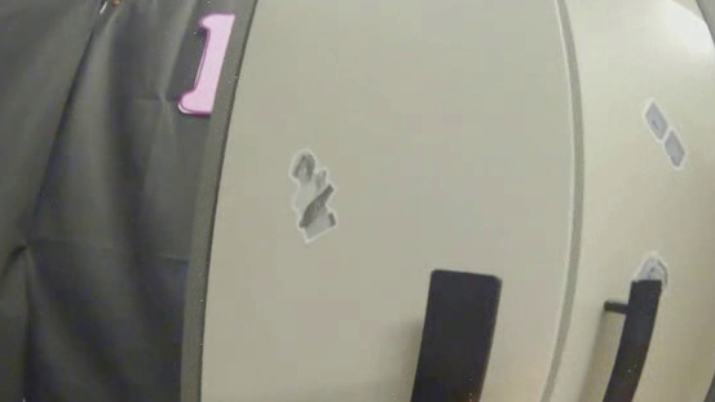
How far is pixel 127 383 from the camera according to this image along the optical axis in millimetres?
792

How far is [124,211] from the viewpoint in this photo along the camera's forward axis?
2.819ft

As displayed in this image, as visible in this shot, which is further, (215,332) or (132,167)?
(132,167)

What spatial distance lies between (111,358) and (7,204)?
19.49 inches

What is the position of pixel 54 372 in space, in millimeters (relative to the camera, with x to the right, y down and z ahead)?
(-751, 494, 746)

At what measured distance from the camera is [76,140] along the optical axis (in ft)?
2.849

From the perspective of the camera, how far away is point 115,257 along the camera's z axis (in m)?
0.836

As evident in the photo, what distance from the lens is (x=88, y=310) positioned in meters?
0.798

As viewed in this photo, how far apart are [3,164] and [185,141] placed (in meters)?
0.468

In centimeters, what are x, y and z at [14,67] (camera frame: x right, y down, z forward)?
(-80.6, -37.6, 68.3)

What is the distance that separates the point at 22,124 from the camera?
29.29 inches

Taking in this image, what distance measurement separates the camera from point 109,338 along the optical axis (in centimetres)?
79.9

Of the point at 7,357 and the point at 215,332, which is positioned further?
the point at 7,357

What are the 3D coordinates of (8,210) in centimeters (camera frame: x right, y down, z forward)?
(-81.9, 1.8, 71.8)

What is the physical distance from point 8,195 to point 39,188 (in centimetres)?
11.0

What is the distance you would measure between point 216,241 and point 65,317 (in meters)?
0.800

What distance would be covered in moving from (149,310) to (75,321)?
0.682 ft

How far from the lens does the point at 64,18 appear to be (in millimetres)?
811

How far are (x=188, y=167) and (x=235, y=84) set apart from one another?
2.049 ft

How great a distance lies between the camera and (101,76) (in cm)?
91.0
